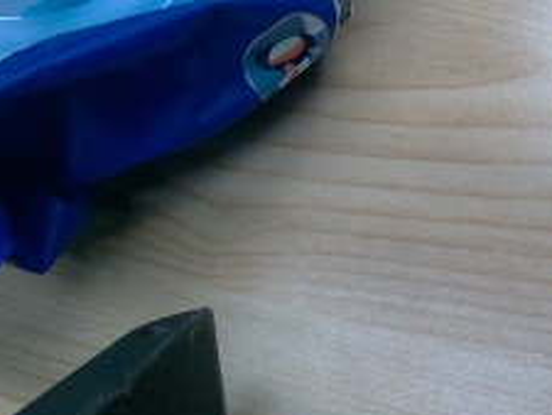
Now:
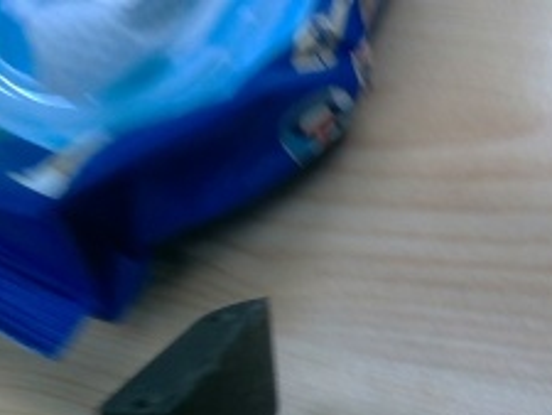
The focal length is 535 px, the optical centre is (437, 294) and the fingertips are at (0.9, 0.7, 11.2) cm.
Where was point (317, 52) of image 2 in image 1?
out of view
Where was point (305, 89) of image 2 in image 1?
[271, 14]
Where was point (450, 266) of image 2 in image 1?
[434, 221]
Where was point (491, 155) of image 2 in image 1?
[483, 101]
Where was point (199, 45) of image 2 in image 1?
out of view
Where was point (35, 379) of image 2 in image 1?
out of view
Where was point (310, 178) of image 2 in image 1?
[279, 120]
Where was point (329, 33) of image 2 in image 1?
out of view
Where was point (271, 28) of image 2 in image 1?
out of view
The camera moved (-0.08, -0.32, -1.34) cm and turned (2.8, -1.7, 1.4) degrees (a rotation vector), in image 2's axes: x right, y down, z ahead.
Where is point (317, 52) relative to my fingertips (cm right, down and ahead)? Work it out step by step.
Match in image 1: out of view, so can't triangulate
Depth ≈ 12.8 cm
Right of the camera = (x − centre x) × depth ÷ focal length = (317 − 437) × 12.8 ÷ 535 = -2.9 cm
Down from the camera = (y − centre y) × depth ÷ focal length = (52 − 294) × 12.8 ÷ 535 = -5.8 cm
Offset = (right, down, depth) − fingertips = (-2.9, -5.8, 12.8) − (0.9, 0.7, 11.2) = (-3.8, -6.5, 1.6) cm
Between the fingers? no
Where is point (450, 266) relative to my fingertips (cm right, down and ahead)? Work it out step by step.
Match in image 1: (434, 221)
Lens distortion: small
Without the rotation = (434, 221) rotated by (-2.8, 1.7, -1.4) degrees = (448, 247)
Parallax in y = 247 − 266 = -19 px
Pixels from centre = 247 − 294 = -47 px
Depth = (focal length × move down − pixels from centre × move ahead) ÷ parallax = (535 × (-0.32) − (-47) × (-1.34)) ÷ (-19) = (-171.2 − 62.98) ÷ (-19) = -234.18 ÷ (-19) = 12.3 cm
Right of the camera = (x − centre x) × depth ÷ focal length = (450 − 437) × 12.3 ÷ 535 = 0.3 cm
Down from the camera = (y − centre y) × depth ÷ focal length = (266 − 294) × 12.3 ÷ 535 = -0.6 cm
Offset = (right, down, depth) − fingertips = (0.3, -0.6, 12.3) − (0.9, 0.7, 11.2) = (-0.6, -1.3, 1.1) cm
Between the fingers? maybe
